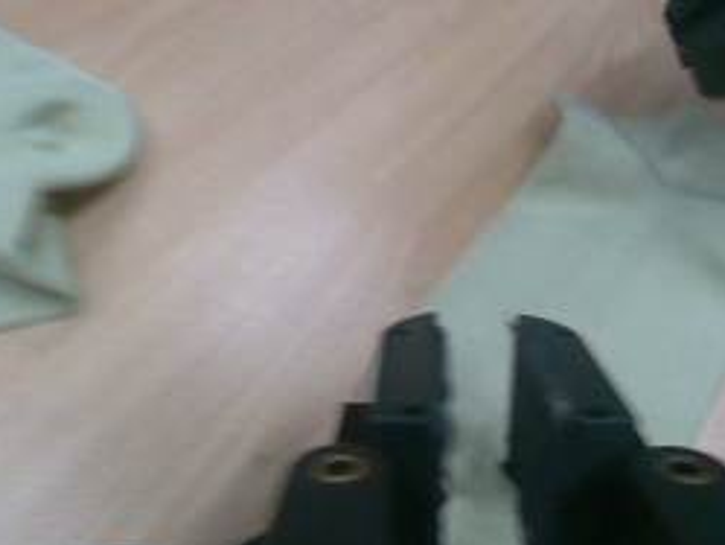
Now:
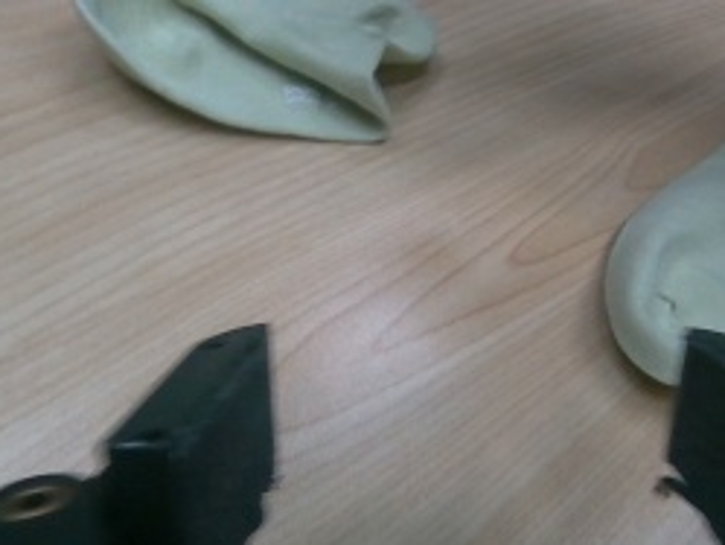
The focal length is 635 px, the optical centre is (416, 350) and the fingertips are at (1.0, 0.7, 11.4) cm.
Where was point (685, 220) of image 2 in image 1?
[470, 324]
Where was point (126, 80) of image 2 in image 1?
out of view
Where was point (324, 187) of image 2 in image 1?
out of view
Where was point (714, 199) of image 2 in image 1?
[502, 290]
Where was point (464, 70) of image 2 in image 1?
[189, 151]
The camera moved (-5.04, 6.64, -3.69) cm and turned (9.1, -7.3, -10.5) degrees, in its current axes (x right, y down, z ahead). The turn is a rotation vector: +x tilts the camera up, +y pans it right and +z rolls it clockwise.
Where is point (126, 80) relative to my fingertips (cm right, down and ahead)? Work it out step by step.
Same point in image 1: out of view, so can't triangulate
Estimated depth: about 19.4 cm
Right of the camera = (x - centre x) * depth / focal length = (126 - 416) * 19.4 / 635 = -8.9 cm
Down from the camera = (y - centre y) * depth / focal length = (80 - 350) * 19.4 / 635 = -8.2 cm
From the fingertips = (right, down, depth) - fingertips = (-8.9, -8.2, 19.4) - (1.0, 0.7, 11.4) = (-9.9, -8.9, 8.0) cm
Between the fingers? no
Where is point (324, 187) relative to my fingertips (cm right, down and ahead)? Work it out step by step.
Same point in image 1: out of view, so can't triangulate
Estimated depth: about 18.0 cm
Right of the camera = (x - centre x) * depth / focal length = (324 - 416) * 18.0 / 635 = -2.6 cm
Down from the camera = (y - centre y) * depth / focal length = (187 - 350) * 18.0 / 635 = -4.6 cm
From the fingertips = (right, down, depth) - fingertips = (-2.6, -4.6, 18.0) - (1.0, 0.7, 11.4) = (-3.6, -5.3, 6.6) cm
Between the fingers? no
